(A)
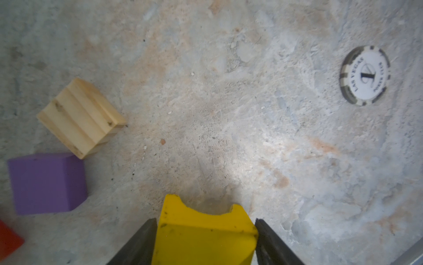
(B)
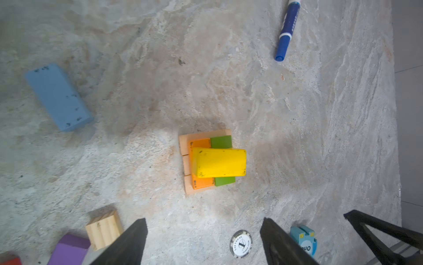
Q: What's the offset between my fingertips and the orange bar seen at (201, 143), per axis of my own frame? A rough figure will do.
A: left by 2 millimetres, then up by 2 millimetres, then forward by 104 millimetres
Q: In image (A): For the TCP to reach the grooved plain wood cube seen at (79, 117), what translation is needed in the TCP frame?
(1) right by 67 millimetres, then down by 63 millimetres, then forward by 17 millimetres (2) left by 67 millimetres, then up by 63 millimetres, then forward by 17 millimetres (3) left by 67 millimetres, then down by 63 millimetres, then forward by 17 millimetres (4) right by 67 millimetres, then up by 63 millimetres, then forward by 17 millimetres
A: (2)
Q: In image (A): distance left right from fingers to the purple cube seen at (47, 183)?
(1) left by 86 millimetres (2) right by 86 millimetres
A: (1)
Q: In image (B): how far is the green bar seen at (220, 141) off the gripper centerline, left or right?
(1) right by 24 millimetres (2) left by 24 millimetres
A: (1)
